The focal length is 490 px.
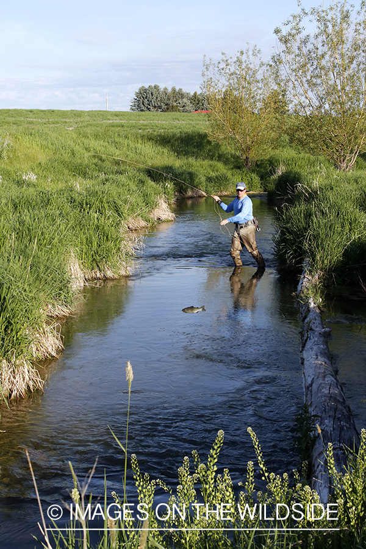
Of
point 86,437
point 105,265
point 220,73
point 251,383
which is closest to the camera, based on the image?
point 86,437

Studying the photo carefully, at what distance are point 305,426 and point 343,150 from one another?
16.1 meters

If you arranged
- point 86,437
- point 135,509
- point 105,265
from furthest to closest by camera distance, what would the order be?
point 105,265, point 86,437, point 135,509

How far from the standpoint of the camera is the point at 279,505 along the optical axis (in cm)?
266

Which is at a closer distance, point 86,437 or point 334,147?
point 86,437

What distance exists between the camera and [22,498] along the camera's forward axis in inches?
151

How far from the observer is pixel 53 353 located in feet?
21.5

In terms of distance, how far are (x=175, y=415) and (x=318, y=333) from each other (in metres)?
2.45

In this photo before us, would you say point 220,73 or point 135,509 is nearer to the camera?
point 135,509

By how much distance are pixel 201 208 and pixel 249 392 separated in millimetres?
16625

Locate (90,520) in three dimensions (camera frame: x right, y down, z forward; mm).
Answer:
(-667, 1772, 3557)

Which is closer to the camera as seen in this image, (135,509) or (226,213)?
(135,509)

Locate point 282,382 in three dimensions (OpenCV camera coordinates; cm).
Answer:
(116, 126, 577)

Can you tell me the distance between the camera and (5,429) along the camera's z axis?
190 inches

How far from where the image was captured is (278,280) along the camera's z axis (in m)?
10.8

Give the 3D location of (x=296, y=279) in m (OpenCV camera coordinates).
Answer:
(2.50, 0.10, 10.84)

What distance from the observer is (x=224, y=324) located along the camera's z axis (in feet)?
26.1

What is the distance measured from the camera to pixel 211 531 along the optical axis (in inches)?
98.0

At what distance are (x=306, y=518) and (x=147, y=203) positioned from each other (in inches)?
618

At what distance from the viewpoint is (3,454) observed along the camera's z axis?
439 cm

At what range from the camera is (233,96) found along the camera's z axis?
27562 mm

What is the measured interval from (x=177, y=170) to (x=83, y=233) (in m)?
14.6

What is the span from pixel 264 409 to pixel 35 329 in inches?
117
